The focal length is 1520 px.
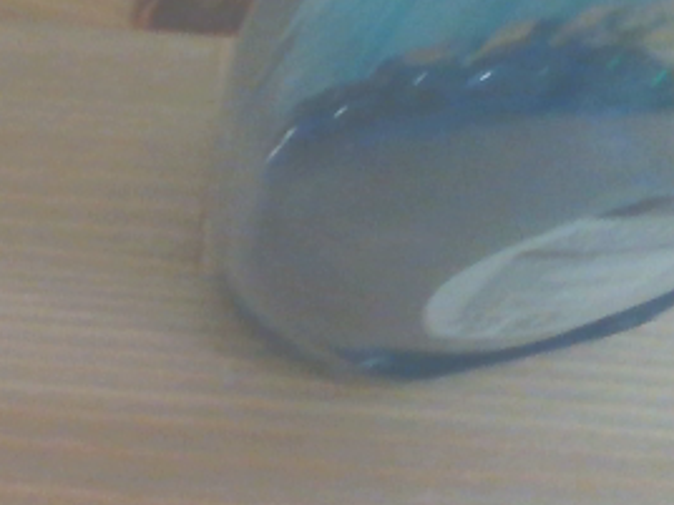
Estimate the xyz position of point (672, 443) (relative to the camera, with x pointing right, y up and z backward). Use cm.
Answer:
(6.3, -3.6, -29.6)

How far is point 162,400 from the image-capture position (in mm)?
286

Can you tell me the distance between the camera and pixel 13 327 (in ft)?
0.933

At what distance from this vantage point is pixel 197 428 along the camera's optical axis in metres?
0.286

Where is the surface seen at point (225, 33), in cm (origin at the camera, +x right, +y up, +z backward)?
(-2.2, 4.4, -30.0)

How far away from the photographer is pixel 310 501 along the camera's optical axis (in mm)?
286

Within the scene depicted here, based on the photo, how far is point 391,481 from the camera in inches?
11.36

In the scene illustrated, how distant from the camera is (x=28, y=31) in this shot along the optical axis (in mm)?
295

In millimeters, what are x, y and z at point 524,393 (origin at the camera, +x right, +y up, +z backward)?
(35, -27, -294)

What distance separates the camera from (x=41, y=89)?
0.962 feet

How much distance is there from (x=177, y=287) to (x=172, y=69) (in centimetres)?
4.4

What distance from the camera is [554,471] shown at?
29.3cm

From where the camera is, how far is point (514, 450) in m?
0.292
